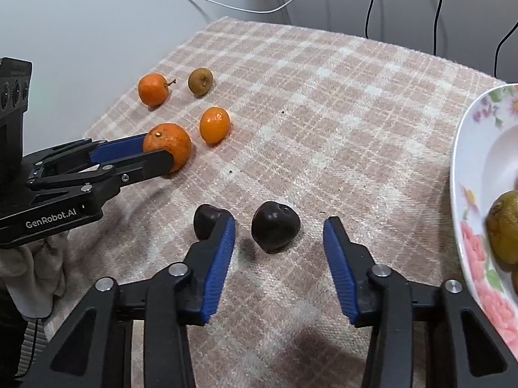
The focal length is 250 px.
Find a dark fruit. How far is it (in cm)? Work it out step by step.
Position in the image: (275, 224)
Endpoints: (256, 242), (290, 208)
Size in pixels = sqrt((290 - 256)**2 + (242 - 208)**2) = 48 px
Physical size ~ 2.5 cm
Distance from the camera = focal length * physical size / size in pixels = 250 * 2.5 / 48 = 13.0 cm
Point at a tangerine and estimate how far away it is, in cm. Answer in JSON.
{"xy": [168, 137], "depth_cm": 17.3}
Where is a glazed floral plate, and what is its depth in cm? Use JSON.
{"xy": [491, 125], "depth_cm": 10.7}
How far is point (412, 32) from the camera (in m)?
0.34
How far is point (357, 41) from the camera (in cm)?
22.4
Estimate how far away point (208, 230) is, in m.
0.13
